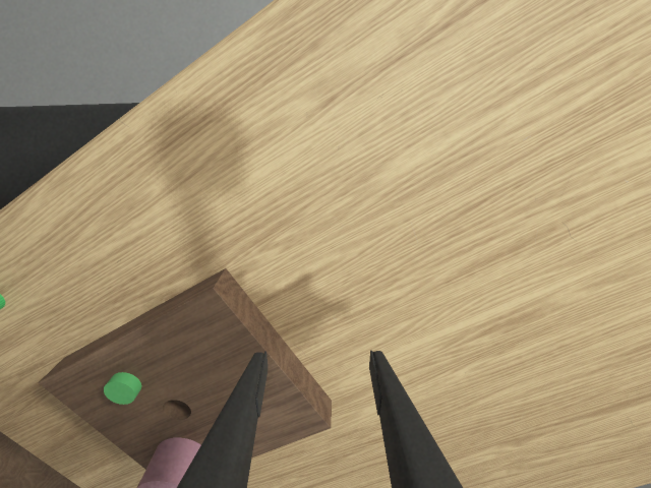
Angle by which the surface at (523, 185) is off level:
0 deg
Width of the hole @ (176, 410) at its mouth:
0.024 m
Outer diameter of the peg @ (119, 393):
0.024 m
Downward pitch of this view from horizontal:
66 deg
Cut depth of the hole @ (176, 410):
0.014 m
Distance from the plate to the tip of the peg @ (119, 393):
0.009 m
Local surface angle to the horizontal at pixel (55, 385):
0 deg
